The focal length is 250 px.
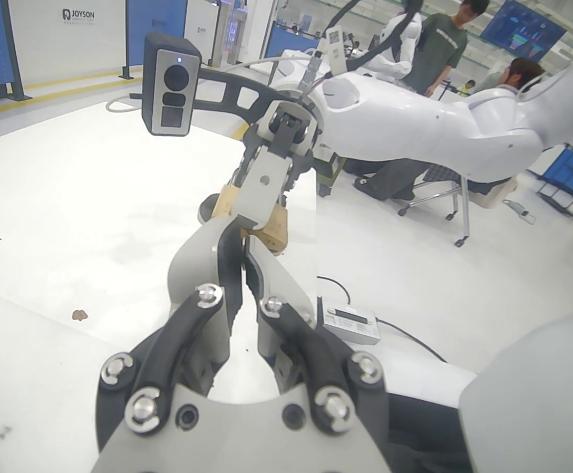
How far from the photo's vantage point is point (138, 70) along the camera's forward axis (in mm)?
2977

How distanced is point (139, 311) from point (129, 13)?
12.033 feet

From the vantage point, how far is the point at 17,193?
0.921 ft

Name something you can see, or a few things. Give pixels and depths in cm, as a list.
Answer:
- table (36, 196): 29.0 cm
- small brown crumb (80, 315): 21.0 cm
- small grey box (352, 319): 109.5 cm
- thin key (246, 240): 12.5 cm
- padlock (274, 227): 14.9 cm

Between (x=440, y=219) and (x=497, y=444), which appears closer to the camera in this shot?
(x=497, y=444)

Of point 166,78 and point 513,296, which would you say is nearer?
point 166,78

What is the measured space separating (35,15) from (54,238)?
263.1 centimetres

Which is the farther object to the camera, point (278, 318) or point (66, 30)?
point (66, 30)

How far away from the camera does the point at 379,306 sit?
1360mm

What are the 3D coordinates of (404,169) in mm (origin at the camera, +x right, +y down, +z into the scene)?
(996, -571, 2269)

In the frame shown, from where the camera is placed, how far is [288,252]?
15.49 inches

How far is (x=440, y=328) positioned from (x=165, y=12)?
14.539 ft

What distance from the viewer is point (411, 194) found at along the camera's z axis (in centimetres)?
253.4

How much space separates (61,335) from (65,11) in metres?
2.986

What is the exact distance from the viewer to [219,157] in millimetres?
553

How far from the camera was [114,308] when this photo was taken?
0.228 meters

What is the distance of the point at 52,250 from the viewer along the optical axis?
245 mm

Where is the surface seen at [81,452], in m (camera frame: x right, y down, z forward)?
(-0.140, 0.151, 0.143)
